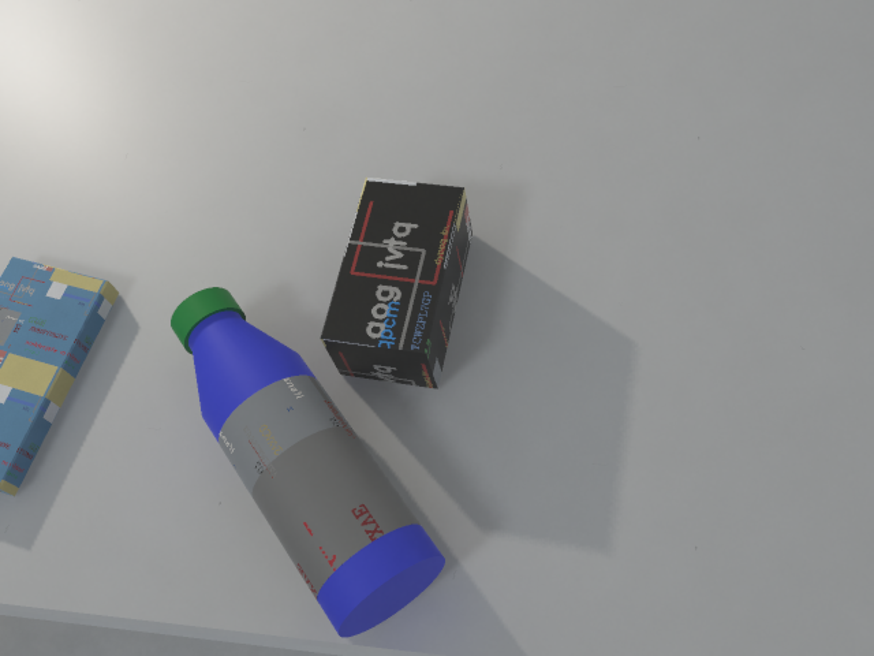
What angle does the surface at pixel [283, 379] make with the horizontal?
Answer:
32 deg
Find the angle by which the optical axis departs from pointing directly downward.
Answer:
27 deg
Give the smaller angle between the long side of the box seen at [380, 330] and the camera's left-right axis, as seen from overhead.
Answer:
78 deg
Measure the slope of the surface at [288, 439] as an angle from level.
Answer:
3 deg
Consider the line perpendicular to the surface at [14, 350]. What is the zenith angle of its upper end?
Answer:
0 deg
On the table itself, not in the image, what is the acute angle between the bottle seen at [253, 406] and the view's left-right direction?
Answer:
55 deg
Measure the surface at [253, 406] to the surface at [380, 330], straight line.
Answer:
6.0 cm
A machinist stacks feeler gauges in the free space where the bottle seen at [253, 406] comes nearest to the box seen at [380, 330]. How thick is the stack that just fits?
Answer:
1.0 cm
